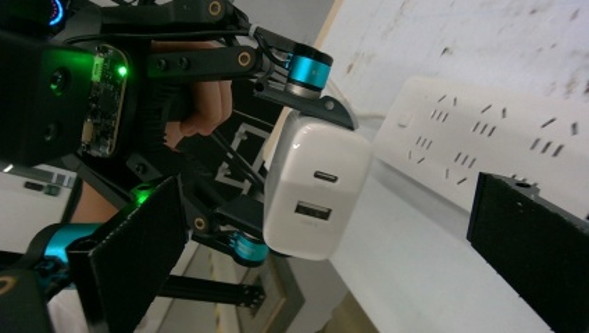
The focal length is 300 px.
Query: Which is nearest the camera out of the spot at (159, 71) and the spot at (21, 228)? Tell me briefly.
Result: The spot at (159, 71), it seems.
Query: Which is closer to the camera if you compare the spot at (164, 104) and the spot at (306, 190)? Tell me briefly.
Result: I'd say the spot at (306, 190).
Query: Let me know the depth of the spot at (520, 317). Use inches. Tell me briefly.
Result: Looks like 7.3 inches.
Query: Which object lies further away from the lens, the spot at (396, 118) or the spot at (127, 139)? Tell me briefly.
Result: The spot at (396, 118).
